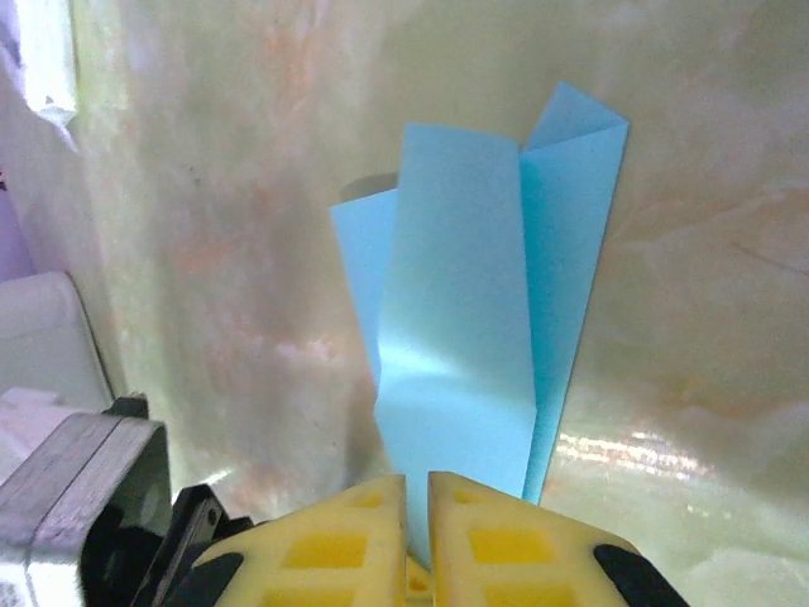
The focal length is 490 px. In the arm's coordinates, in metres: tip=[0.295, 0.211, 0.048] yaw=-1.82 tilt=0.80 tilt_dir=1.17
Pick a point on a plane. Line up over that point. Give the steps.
Plane: at (462, 342)
Spot straight below the gripper: (513, 429)
Offset right in the picture ≈ -0.011 m
Offset up in the picture ≈ 0.021 m
Picture right, in the arm's axes = (cos(yaw), sin(yaw)) = (cos(-1.82), sin(-1.82)) = (-0.247, -0.969)
Picture up, in the arm's axes = (-sin(yaw), cos(yaw)) = (0.969, -0.247)
Move = offset right · picture right + offset up · picture up = -0.011 · (-0.247, -0.969) + 0.021 · (0.969, -0.247) = (0.023, 0.005) m
Goal = tip + move = (0.295, 0.211) + (0.023, 0.005) = (0.318, 0.216) m
Length of the move = √(0.023² + 0.005²) = 0.024 m
Lined up before moving (within 0.02 m)? 0.024 ≥ 0.02, so no
